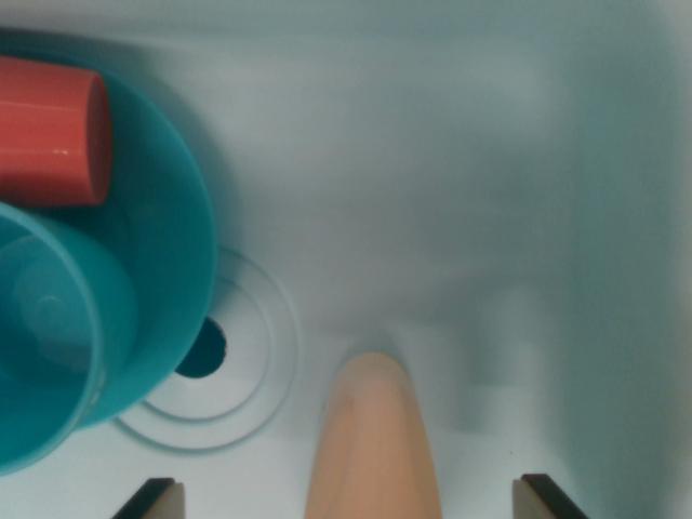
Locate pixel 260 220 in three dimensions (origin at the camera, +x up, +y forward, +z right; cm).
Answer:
(1.2, 17.7, -2.4)

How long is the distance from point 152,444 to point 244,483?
28mm

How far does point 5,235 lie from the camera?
0.548 ft

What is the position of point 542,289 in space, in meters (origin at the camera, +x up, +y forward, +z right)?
(-0.006, 0.176, 0.051)

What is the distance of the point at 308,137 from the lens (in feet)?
0.571

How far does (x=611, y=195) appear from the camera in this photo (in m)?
0.144

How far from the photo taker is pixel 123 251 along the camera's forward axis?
171 millimetres

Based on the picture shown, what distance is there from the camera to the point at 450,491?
0.187 metres

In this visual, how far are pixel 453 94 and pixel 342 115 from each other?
2.9 cm

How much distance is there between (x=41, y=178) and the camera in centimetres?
14.4

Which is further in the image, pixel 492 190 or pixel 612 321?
pixel 492 190

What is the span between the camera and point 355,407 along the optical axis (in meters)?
0.177

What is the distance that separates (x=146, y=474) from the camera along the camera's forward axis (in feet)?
0.608

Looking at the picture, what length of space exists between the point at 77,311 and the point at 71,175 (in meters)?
0.045

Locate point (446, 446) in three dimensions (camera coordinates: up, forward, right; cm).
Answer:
(-5.0, 18.4, 2.7)

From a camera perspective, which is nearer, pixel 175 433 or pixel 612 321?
pixel 612 321

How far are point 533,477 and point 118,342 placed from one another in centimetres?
9.5

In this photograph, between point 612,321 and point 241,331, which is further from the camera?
point 241,331

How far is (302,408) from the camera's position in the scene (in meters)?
0.183

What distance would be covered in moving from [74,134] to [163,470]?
0.314 feet
